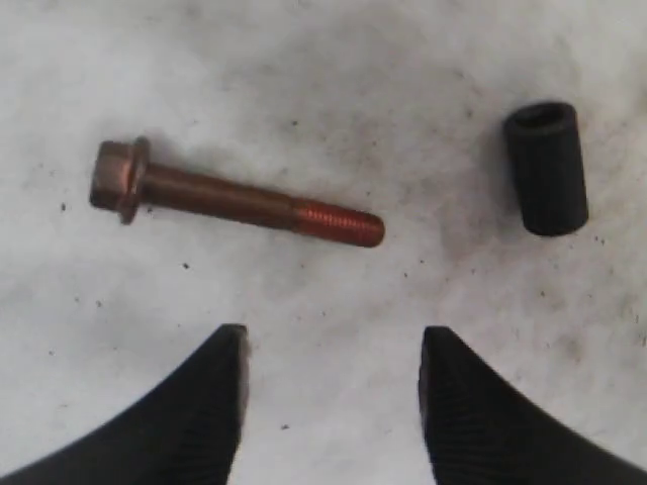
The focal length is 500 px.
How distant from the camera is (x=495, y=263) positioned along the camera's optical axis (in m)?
0.16

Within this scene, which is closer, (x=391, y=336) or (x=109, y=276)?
(x=109, y=276)

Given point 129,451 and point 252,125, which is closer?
point 129,451

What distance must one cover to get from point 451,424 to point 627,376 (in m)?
0.15

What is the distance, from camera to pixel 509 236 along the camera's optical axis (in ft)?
0.53

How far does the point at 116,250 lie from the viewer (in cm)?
12.7

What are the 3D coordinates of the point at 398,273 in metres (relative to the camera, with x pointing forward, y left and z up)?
(0.155, -0.023, -0.016)

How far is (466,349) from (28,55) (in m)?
0.11

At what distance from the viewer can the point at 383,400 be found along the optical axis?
0.579 ft

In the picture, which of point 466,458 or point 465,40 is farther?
point 465,40

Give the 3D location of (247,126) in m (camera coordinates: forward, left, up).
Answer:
(0.123, 0.019, 0.023)

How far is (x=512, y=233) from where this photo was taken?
16.1 cm

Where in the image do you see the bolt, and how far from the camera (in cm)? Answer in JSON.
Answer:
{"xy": [233, 197], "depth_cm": 12.2}

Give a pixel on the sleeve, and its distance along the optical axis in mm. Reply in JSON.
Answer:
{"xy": [547, 168], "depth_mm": 135}

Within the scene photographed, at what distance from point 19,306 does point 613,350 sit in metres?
0.21

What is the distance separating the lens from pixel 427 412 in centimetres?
11.2

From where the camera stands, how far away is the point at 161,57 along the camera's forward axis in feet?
0.36

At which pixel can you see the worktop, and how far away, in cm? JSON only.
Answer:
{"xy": [304, 62], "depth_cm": 12.0}

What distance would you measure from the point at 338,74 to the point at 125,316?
0.280 ft

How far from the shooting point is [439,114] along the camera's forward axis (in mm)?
136
